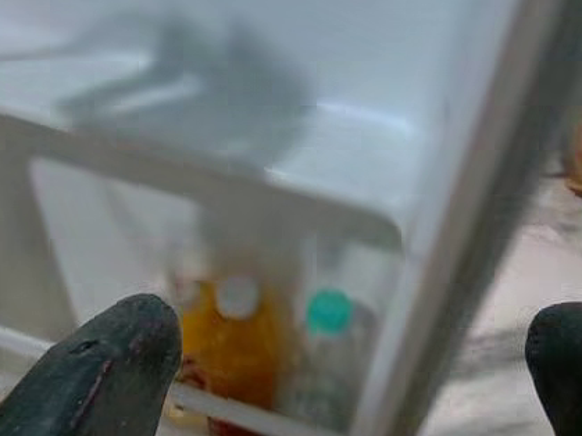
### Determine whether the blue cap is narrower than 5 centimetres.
Yes

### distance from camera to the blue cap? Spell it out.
Thirty-seven centimetres

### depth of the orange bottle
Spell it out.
Forty centimetres

